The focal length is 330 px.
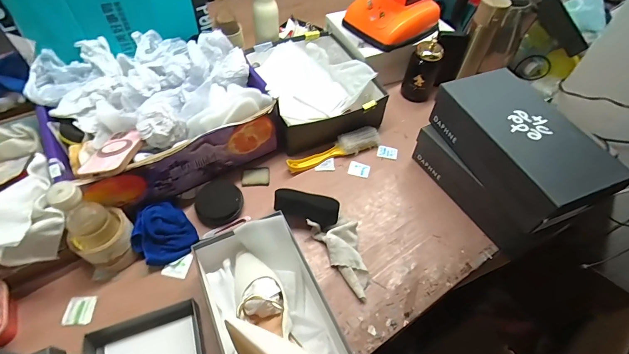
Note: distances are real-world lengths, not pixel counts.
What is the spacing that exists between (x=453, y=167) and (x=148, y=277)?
0.61 metres

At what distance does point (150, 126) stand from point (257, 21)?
0.42 m

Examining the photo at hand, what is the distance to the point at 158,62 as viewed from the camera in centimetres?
64.5

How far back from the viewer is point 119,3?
0.63 metres

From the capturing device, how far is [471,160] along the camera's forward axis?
0.61 metres

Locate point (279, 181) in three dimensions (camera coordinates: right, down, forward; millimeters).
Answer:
(-76, 9, 712)

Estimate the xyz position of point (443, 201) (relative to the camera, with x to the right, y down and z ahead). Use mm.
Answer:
(278, 53, 710)

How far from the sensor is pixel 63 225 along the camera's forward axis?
526mm

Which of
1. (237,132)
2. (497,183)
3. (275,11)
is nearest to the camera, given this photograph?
(497,183)

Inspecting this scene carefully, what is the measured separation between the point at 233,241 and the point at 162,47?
419 millimetres

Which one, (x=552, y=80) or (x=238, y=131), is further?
(x=552, y=80)

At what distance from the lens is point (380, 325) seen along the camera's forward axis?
1.795ft

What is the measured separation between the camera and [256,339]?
336 mm

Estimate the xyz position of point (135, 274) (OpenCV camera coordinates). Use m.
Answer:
(-0.321, 0.174, 0.590)

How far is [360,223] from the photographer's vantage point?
65.3 centimetres

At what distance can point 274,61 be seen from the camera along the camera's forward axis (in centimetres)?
87.2

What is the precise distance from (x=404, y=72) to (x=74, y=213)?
785 millimetres

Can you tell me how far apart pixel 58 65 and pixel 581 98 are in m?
1.18

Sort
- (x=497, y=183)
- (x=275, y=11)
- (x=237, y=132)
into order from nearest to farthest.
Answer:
(x=497, y=183)
(x=237, y=132)
(x=275, y=11)

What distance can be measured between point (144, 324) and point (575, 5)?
1.36 metres

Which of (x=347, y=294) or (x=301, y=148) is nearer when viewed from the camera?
(x=347, y=294)

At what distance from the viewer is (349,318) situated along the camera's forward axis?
1.806 ft

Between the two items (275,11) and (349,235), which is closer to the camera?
(349,235)
